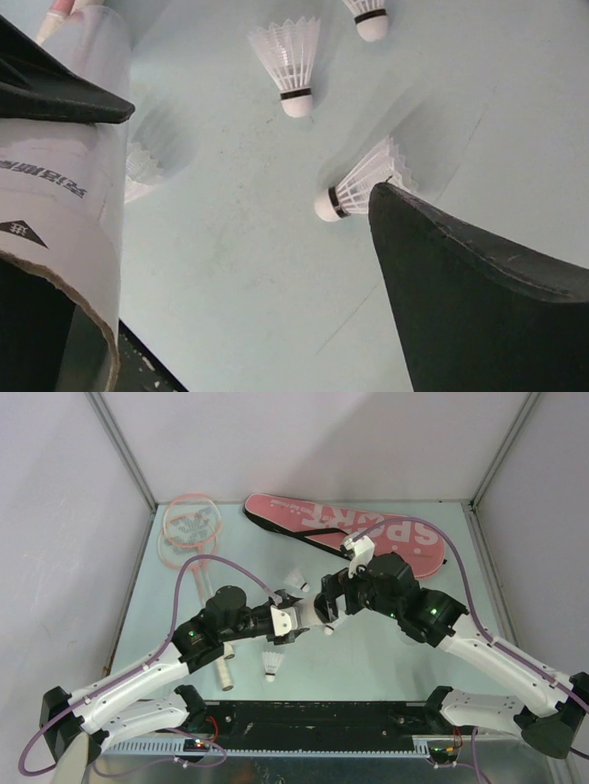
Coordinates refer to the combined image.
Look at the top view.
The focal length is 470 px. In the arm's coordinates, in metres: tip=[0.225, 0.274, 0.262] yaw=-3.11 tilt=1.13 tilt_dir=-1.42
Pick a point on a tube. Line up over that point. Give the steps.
Tube: pixel (38, 190)
Going straight down, the gripper lands at: (309, 226)
Error right in the picture ≈ -0.035 m
Error up in the picture ≈ -0.003 m
Picture right, in the arm's axes = (cos(yaw), sin(yaw)) = (cos(-3.11), sin(-3.11)) = (-1.000, -0.032)
Picture up, in the arm's axes = (-sin(yaw), cos(yaw)) = (0.032, -1.000)
Move = error right × picture right + error up × picture up = -0.035 × (-1.000, -0.032) + (-0.003) × (0.032, -1.000) = (0.035, 0.004) m
Target = tip + move = (0.225, 0.274) + (0.035, 0.004) = (0.260, 0.278) m
Distance to move = √(0.035² + 0.004²) = 0.035 m
Lined up before the move (within 0.02 m)? 0.035 ≥ 0.02, so no
